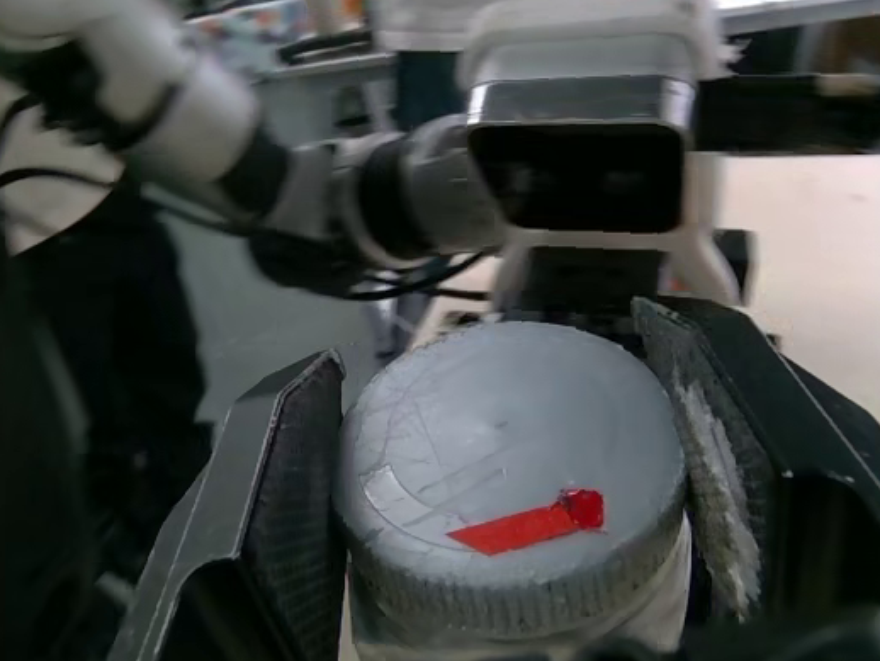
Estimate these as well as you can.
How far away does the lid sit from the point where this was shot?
8.2 cm
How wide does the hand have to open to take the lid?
4.2 cm
